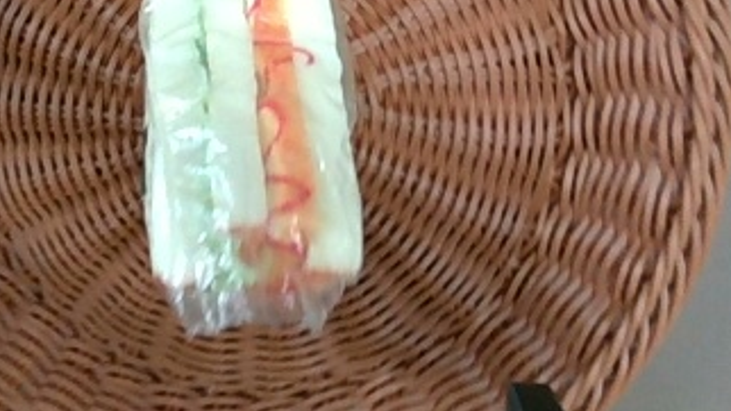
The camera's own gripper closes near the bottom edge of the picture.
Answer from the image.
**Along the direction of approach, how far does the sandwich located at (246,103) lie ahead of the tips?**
Approx. 6.3 centimetres.

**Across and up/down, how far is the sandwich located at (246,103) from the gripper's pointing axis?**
0.5 centimetres to the left, 4.5 centimetres up.

